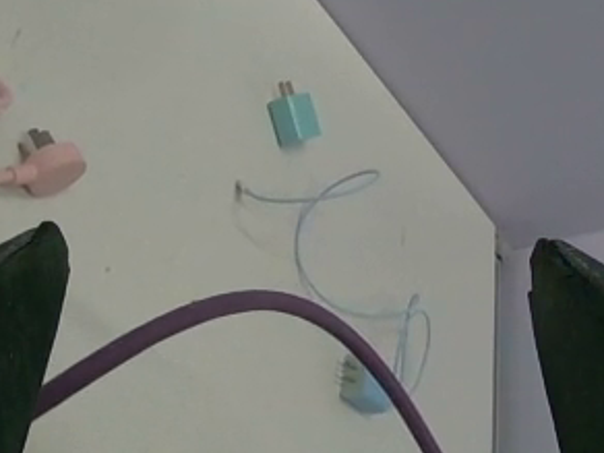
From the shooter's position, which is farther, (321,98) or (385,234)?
(385,234)

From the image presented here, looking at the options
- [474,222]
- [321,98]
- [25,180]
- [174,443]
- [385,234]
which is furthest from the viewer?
[474,222]

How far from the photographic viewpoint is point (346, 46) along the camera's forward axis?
0.885 metres

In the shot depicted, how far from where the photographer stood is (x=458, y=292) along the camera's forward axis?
3.261 feet

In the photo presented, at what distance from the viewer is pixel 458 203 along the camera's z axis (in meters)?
1.054

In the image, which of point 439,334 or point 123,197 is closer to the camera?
point 123,197

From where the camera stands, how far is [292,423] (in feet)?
2.212

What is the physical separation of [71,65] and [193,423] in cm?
26.2

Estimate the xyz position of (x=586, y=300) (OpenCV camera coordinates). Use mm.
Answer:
(41, 11, 118)

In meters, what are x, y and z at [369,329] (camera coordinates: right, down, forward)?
(0.066, 0.100, 0.802)

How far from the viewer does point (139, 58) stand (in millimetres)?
607

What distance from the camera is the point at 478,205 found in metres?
1.105

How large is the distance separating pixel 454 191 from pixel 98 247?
610mm

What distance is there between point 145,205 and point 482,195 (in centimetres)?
62.4

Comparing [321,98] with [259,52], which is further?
[321,98]

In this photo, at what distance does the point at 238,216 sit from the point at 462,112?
0.403 metres

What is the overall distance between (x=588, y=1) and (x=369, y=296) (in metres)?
0.370

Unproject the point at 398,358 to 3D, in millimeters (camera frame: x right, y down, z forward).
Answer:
(99, 134, 837)

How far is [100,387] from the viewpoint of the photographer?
521 millimetres

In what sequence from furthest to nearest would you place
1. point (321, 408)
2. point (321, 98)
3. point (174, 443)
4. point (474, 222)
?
point (474, 222), point (321, 98), point (321, 408), point (174, 443)

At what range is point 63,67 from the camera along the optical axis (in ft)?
1.786

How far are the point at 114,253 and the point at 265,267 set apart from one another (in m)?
0.165

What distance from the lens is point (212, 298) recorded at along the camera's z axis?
597mm
